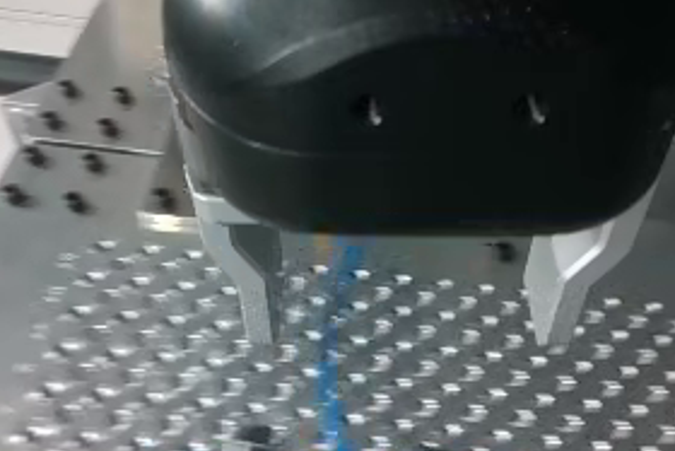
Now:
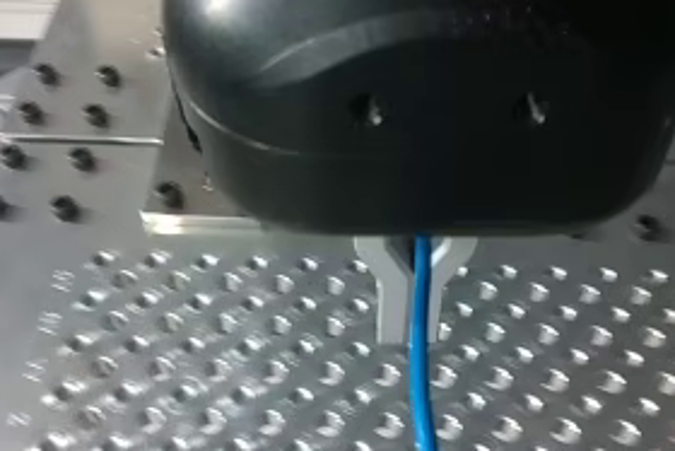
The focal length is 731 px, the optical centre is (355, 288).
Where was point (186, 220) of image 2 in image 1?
[175, 220]
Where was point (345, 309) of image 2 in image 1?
[303, 303]
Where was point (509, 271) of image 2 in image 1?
[446, 283]
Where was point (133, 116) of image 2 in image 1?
[140, 131]
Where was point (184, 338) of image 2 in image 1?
[165, 316]
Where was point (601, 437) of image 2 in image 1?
[501, 421]
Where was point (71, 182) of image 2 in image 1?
[81, 181]
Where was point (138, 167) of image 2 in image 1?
[139, 173]
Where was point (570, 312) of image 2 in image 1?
[491, 321]
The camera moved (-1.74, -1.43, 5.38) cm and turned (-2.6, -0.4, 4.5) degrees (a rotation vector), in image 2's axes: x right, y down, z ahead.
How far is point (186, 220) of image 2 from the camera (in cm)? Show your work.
In image 1: (175, 220)
Lens distortion: small
Corrected for the turn = (175, 220) rotated by (2.6, 0.4, -4.5) degrees = (173, 201)
Shift in y = 201 - 220 = -19 px
Pixels from centre = 201 - 288 = -87 px
Depth = (focal length * move down - pixels from centre * move ahead) / shift = (731 * (-1.43) - (-87) * 5.38) / (-19) = (-1045.33 - (-468.06)) / (-19) = -577.27 / (-19) = 30.4 cm
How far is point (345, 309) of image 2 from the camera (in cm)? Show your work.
In image 1: (303, 303)
Lens distortion: small
Corrected for the turn = (303, 303) rotated by (2.6, 0.4, -4.5) degrees = (308, 274)
Shift in x = 308 - 345 = -37 px
Pixels from centre = 308 - 355 = -47 px
Depth = (focal length * move right - pixels from centre * move ahead) / shift = (731 * (-1.74) - (-47) * 5.38) / (-37) = (-1271.94 - (-252.86)) / (-37) = -1019.08 / (-37) = 27.5 cm
